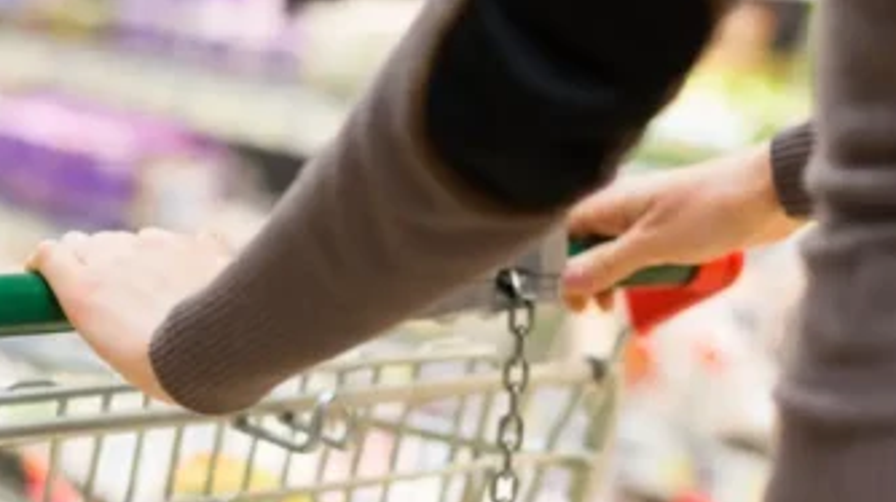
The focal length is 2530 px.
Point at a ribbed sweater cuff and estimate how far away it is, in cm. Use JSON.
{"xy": [792, 170], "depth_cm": 137.5}
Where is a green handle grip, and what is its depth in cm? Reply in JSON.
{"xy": [44, 312], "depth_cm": 124.4}
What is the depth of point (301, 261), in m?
1.095
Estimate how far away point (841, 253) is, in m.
1.059
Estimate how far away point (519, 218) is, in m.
1.053
